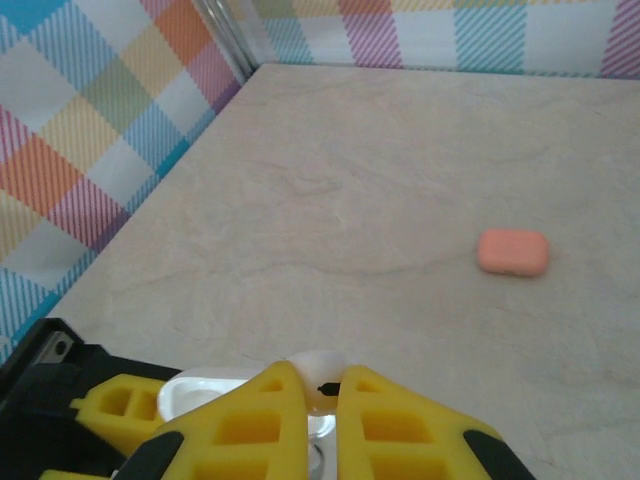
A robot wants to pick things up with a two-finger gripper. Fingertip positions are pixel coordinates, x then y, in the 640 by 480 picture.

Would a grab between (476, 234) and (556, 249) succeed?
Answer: Yes

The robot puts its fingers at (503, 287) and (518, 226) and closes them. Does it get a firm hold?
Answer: Yes

